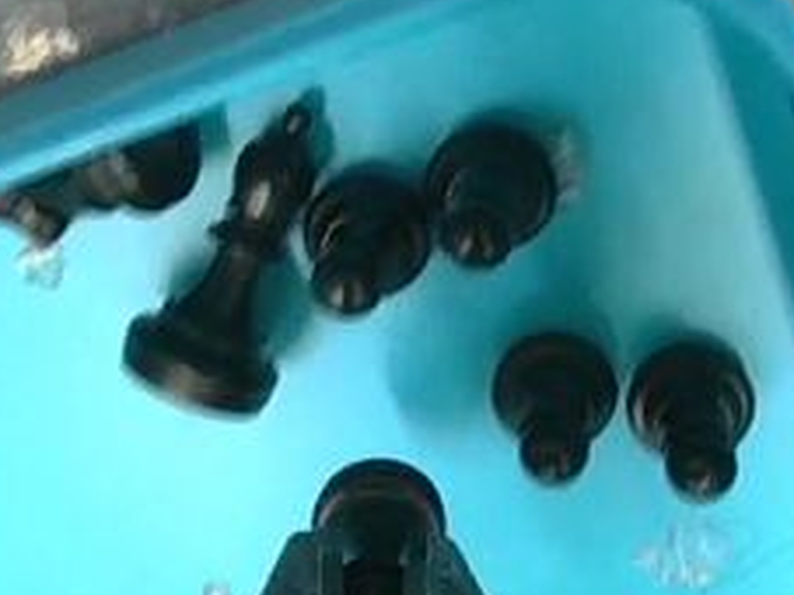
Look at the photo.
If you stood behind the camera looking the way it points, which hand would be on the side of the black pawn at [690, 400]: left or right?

right

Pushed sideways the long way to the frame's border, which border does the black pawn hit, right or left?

left

